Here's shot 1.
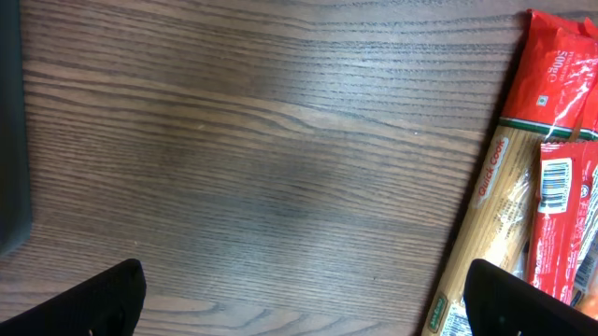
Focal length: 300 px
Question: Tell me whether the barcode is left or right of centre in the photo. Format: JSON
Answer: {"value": "right"}

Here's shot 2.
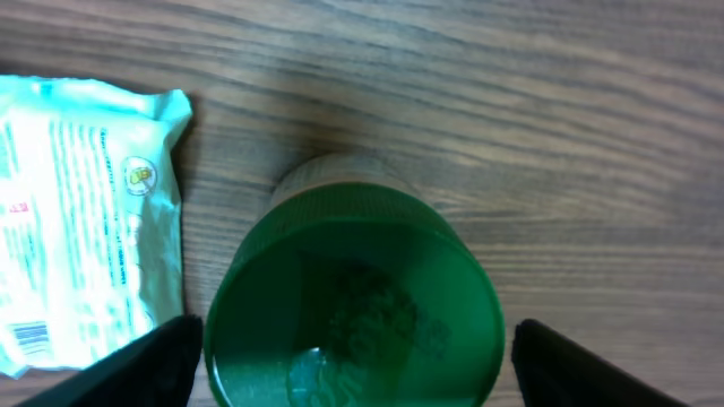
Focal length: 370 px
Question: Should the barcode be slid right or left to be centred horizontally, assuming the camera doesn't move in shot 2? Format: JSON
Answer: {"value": "right"}

